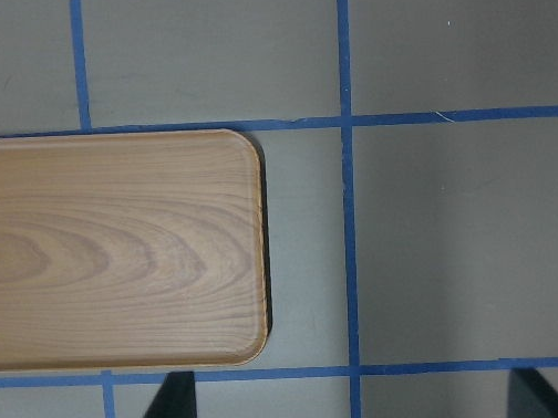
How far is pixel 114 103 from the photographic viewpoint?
0.487 m

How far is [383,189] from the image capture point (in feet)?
1.569

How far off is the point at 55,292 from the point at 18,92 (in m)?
0.193

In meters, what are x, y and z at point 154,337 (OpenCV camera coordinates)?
(-0.120, 0.125, 0.509)

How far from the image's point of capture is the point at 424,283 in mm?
486

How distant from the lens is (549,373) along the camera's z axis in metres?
0.487

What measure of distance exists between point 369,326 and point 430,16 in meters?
0.297

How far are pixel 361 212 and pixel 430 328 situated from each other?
0.431ft

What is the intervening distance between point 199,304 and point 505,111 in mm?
341

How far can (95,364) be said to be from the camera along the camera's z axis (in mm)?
517

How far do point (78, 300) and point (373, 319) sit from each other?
286 millimetres

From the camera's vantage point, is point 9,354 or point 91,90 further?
point 9,354

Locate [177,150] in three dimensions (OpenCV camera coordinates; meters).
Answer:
(-0.095, -0.055, 0.487)

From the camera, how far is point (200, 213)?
49.1cm

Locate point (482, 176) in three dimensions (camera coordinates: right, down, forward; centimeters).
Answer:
(19.0, -3.1, 47.0)

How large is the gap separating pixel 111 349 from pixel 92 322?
33mm

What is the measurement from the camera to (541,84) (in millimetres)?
457

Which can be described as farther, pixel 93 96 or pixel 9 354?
pixel 9 354

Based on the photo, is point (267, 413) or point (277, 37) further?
point (267, 413)

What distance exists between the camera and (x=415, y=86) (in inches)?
18.32

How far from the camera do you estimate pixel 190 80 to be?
0.480 meters
